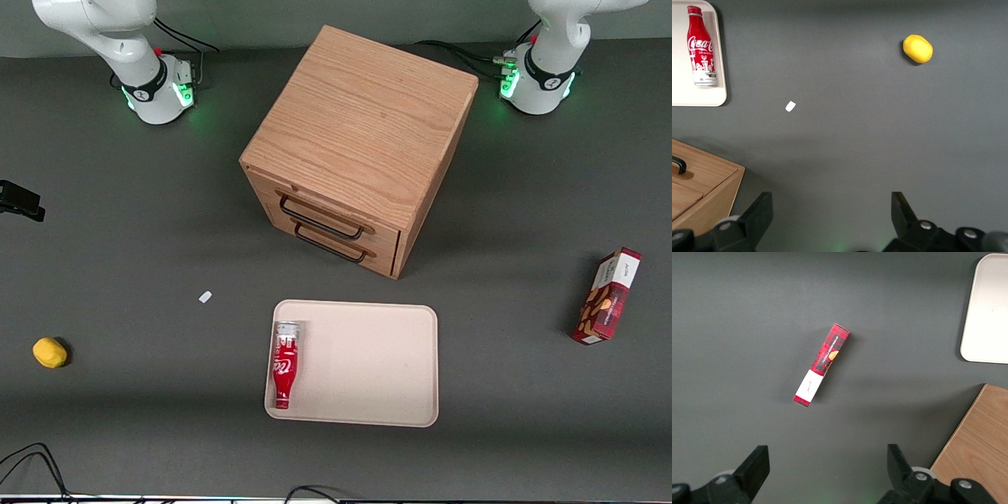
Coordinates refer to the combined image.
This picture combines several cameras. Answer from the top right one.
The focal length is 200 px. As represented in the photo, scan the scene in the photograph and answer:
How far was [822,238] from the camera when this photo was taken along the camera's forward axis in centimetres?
66.3

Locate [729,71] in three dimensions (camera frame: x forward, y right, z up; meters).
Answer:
(0.554, -0.311, 0.151)

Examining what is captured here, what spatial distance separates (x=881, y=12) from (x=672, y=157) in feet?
2.046

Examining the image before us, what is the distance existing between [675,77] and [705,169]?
270mm

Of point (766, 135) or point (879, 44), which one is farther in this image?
point (766, 135)

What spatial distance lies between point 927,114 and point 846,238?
1.556 feet

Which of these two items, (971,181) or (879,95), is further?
(971,181)

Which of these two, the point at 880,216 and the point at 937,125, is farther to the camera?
the point at 880,216

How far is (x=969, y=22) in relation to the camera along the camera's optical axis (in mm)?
528

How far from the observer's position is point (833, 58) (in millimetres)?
546

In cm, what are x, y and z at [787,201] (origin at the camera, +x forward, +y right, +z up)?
(63.5, -17.2, -23.8)

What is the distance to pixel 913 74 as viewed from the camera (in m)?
0.555

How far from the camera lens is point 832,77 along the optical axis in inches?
21.89

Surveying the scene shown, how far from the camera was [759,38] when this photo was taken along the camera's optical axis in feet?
1.755

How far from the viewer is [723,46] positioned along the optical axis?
0.541m

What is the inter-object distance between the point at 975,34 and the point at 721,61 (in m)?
0.686

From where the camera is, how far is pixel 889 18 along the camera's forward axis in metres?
0.526
